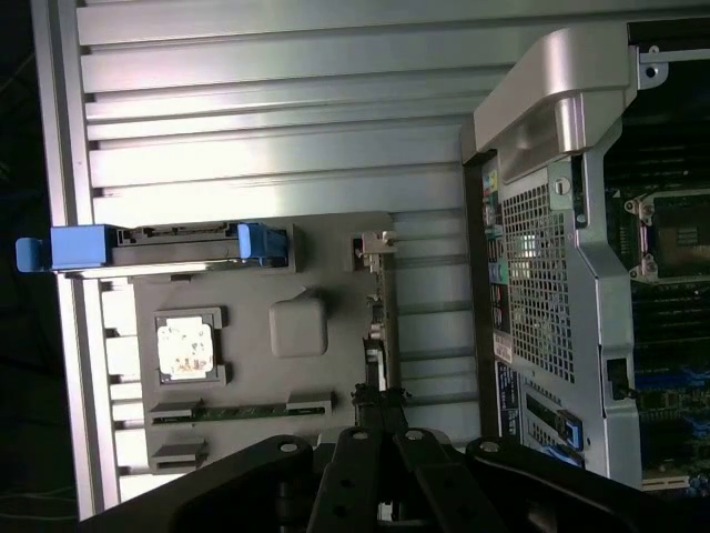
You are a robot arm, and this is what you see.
[INFO] 3D distance between the point at (124, 82) and the case wall located at (533, 277): 36.2 cm.
[INFO] depth of the gpu located at (378, 322): 30.0 cm.
[INFO] true distance the gpu located at (378, 322) to the point at (281, 129): 18.7 cm.
[INFO] depth of the point at (60, 257): 21.0 cm.
[INFO] est. distance the point at (649, 229) to the point at (234, 345): 35.5 cm.
[INFO] the case wall located at (533, 277) camera distance: 27.8 cm.
